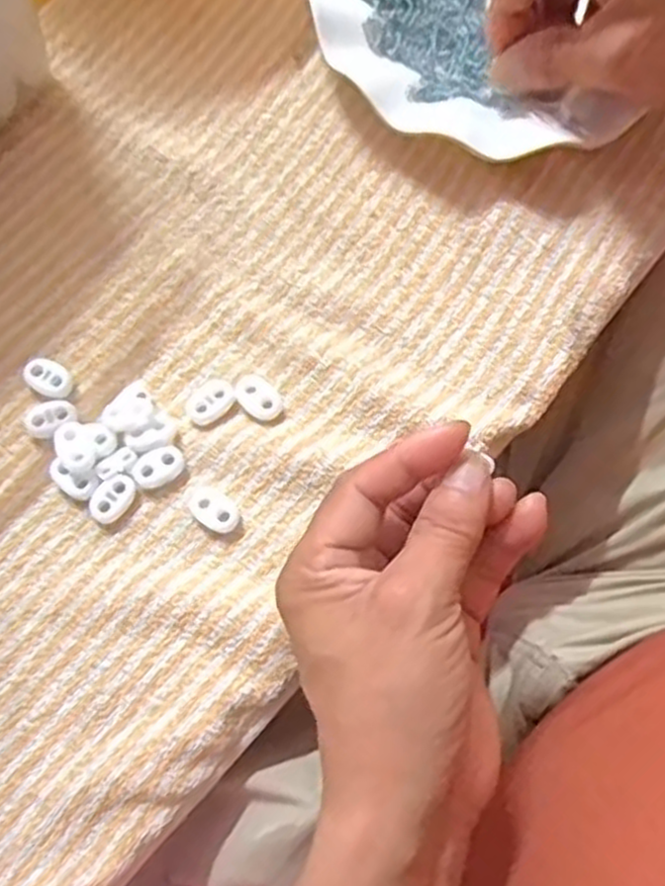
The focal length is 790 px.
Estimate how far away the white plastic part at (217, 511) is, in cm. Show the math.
Edge pixels: (193, 492), (236, 529)
Physical span ≈ 2.4 cm
Span in the image = √((236 − 193)² + (529 − 492)²) = 57 px
Distance from the camera = focal length × physical span ÷ span in the image = 790 × 2.4 ÷ 57 = 33.3 cm
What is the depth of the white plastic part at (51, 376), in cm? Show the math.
Edge pixels: (22, 379), (73, 379)
Physical span ≈ 2.2 cm
Span in the image = 73 − 22 = 51 px
Distance from the camera = focal length × physical span ÷ span in the image = 790 × 2.2 ÷ 51 = 34.1 cm
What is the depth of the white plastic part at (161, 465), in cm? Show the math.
Edge pixels: (133, 480), (183, 455)
Physical span ≈ 2.4 cm
Span in the image = √((183 − 133)² + (480 − 455)²) = 56 px
Distance from the camera = focal length × physical span ÷ span in the image = 790 × 2.4 ÷ 56 = 33.9 cm
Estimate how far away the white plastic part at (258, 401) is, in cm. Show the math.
Edge pixels: (238, 380), (279, 417)
Physical span ≈ 2.4 cm
Span in the image = √((279 − 238)² + (417 − 380)²) = 55 px
Distance from the camera = focal length × physical span ÷ span in the image = 790 × 2.4 ÷ 55 = 34.5 cm
